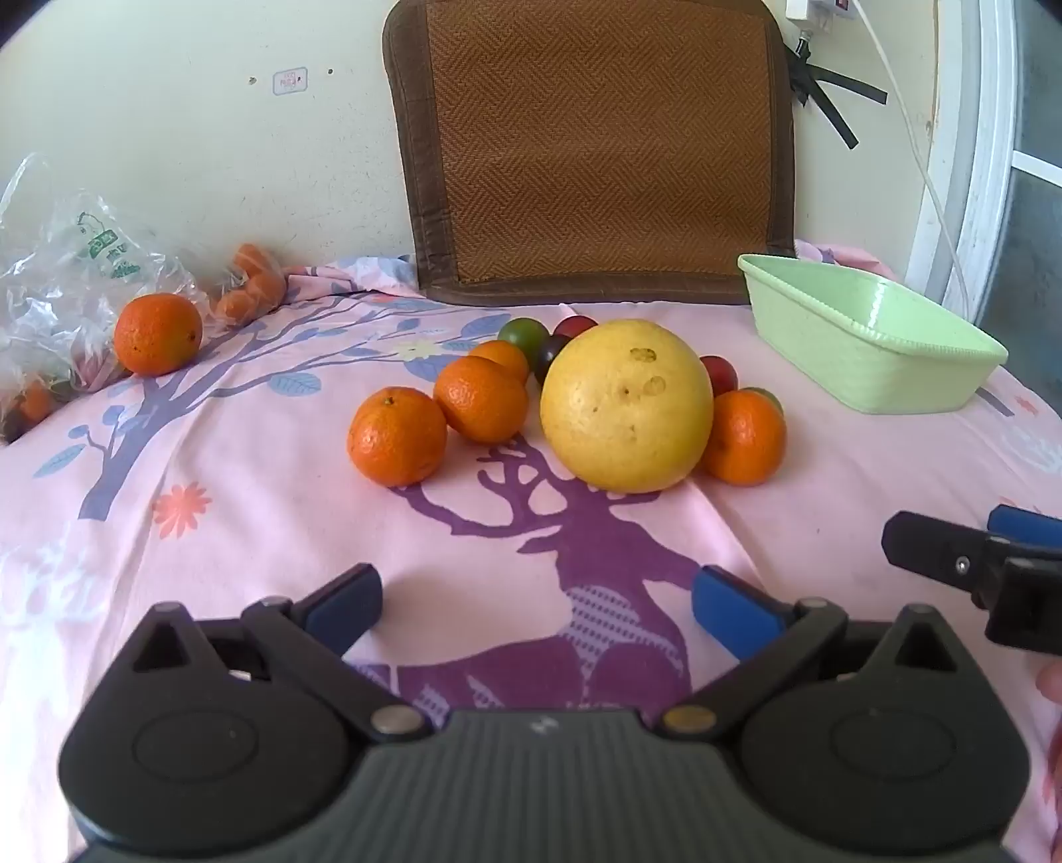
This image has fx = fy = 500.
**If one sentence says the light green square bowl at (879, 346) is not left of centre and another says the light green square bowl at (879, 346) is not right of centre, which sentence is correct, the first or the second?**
the first

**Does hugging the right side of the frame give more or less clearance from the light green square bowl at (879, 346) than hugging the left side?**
less

